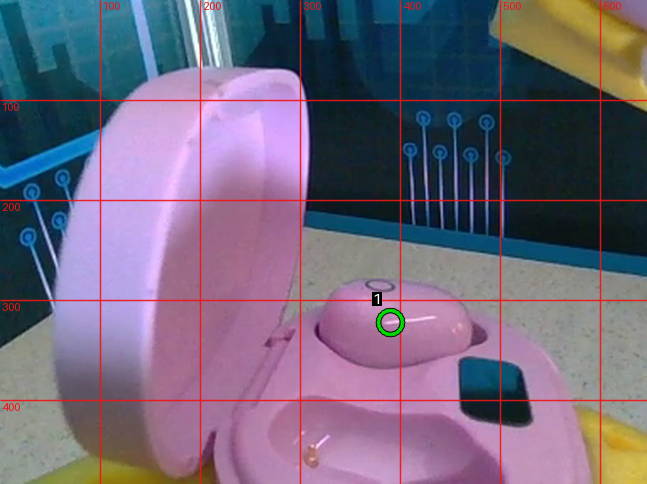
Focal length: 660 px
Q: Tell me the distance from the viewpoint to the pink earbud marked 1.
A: about 0.084 metres
